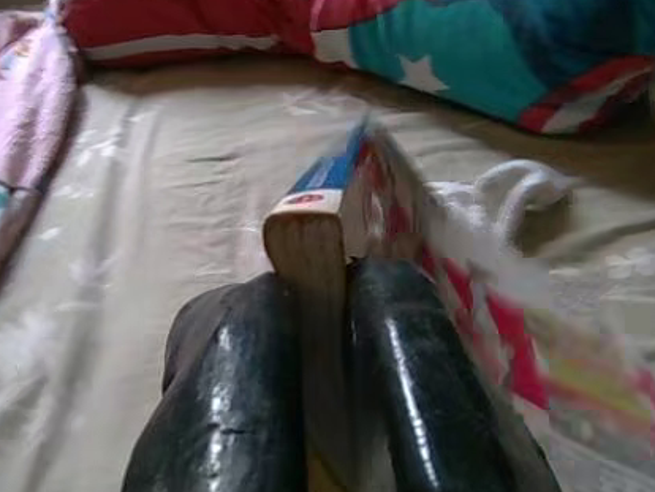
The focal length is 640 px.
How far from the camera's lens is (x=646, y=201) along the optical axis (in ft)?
2.060

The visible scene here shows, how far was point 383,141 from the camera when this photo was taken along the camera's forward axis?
144 mm

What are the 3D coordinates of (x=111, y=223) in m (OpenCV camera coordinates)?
(-0.245, -0.024, 0.701)

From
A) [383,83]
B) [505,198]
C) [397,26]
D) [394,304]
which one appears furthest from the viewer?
[383,83]

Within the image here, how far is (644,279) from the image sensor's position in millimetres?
563

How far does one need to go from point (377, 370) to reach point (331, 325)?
2.4 centimetres

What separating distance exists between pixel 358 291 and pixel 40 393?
1.727 feet

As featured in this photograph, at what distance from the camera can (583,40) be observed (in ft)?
2.024

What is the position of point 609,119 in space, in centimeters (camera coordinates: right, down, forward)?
(29.3, -13.1, 67.8)

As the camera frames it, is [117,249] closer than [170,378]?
No

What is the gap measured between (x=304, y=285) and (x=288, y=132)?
716 mm

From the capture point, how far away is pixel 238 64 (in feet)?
3.053

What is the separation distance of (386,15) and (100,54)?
0.477m

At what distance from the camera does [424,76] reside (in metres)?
0.746

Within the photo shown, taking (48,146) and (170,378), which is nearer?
(170,378)

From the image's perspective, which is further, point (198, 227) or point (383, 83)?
point (383, 83)

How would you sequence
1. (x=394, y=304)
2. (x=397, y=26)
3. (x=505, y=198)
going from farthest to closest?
(x=397, y=26)
(x=505, y=198)
(x=394, y=304)

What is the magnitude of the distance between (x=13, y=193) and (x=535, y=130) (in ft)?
1.922

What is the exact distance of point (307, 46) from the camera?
2.820ft

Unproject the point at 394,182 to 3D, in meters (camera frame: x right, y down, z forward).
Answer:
(0.014, -0.014, 0.141)

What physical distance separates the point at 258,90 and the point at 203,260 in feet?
1.066

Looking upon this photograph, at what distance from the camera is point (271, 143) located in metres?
0.779

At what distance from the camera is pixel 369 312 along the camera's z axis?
0.078 metres
